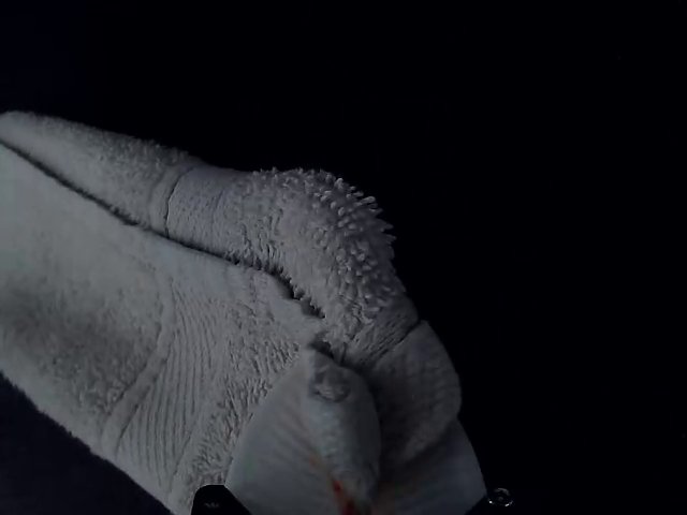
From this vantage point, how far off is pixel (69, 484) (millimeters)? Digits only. 221
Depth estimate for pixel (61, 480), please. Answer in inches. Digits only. 8.8
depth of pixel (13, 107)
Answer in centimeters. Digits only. 22.9
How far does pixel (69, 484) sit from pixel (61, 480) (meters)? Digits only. 0.005
